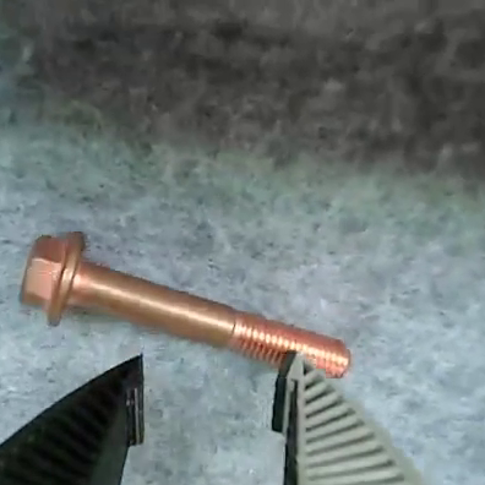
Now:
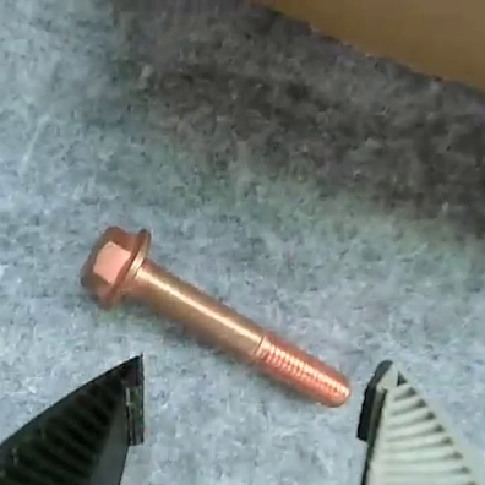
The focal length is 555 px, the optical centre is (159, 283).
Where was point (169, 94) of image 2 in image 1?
[64, 74]
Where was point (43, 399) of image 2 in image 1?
[25, 396]
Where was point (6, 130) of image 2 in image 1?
out of view
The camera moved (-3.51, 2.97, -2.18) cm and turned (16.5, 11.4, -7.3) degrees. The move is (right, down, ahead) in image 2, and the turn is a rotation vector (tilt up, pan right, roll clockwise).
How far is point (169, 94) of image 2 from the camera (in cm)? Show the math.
In image 1: (64, 74)
Lens distortion: small
Without the rotation = (64, 74) rotated by (-16.5, -11.4, 7.3) degrees = (-28, 220)
Parallax in x = -28 − 169 = -197 px
Pixels from centre = -28 − 159 = -187 px
Depth = (focal length × move right − pixels from centre × move ahead) ÷ parallax = (555 × (-3.51) − (-187) × (-2.18)) ÷ (-197) = (-1948.05 − 407.66) ÷ (-197) = -2355.71 ÷ (-197) = 12.0 cm
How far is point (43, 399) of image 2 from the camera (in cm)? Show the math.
In image 1: (25, 396)
Lens distortion: small
Without the rotation = (25, 396) rotated by (-16.5, -11.4, 7.3) degrees = (-151, 565)
Parallax in x = -151 − 43 = -194 px
Pixels from centre = -151 − 159 = -310 px
Depth = (focal length × move right − pixels from centre × move ahead) ÷ parallax = (555 × (-3.51) − (-310) × (-2.18)) ÷ (-194) = (-1948.05 − 675.8) ÷ (-194) = -2623.85 ÷ (-194) = 13.5 cm
